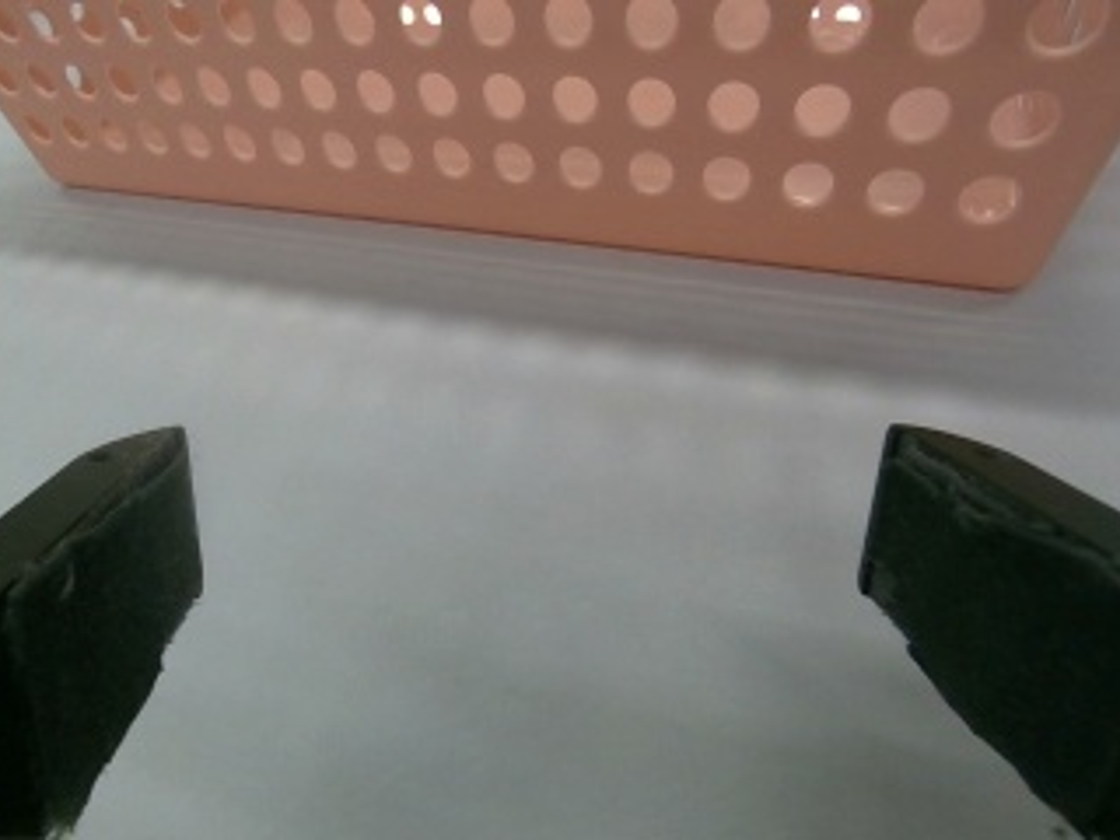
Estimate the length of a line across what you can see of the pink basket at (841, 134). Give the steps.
Actual size: about 25.9 cm
Edges: (29, 145), (1114, 145)
Apparent size = 1114 - 29 = 1085 px
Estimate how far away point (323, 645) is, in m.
0.126
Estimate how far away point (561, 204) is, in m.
0.170
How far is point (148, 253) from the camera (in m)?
0.210
